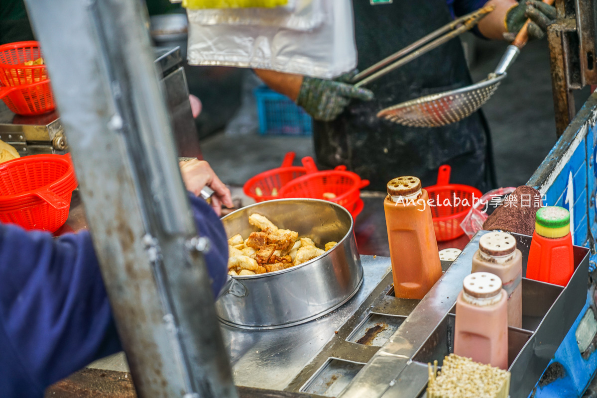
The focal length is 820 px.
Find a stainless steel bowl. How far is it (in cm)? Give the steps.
Pixel: (298, 280)
Opposite edges: (232, 325), (349, 214)
Size in the image = √((349 - 232)² + (325 - 214)²) = 161 px
Actual size ≈ 27.0 cm
Depth = focal length × actual size / size in the image = 820 × 27.0 / 161 = 137.5 cm
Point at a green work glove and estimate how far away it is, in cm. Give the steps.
Pixel: (329, 96)
Opposite edges: (297, 101), (372, 91)
Size in the image = √((372 - 297)² + (101 - 91)²) = 76 px
Actual size ≈ 19.4 cm
Depth = focal length × actual size / size in the image = 820 × 19.4 / 76 = 209.3 cm
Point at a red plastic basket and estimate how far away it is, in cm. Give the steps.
Pixel: (327, 186)
Opposite edges: (289, 182), (360, 192)
Size in the image = √((360 - 289)² + (192 - 182)²) = 72 px
Actual size ≈ 16.3 cm
Depth = focal length × actual size / size in the image = 820 × 16.3 / 72 = 185.6 cm
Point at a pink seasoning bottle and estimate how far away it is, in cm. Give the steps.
Pixel: (482, 321)
Opposite edges: (479, 272), (486, 364)
Size in the image = √((486 - 479)² + (364 - 272)²) = 92 px
Actual size ≈ 12.1 cm
Depth = focal length × actual size / size in the image = 820 × 12.1 / 92 = 107.8 cm
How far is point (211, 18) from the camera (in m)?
2.008
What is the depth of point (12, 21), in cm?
187.1
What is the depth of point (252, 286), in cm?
132.3
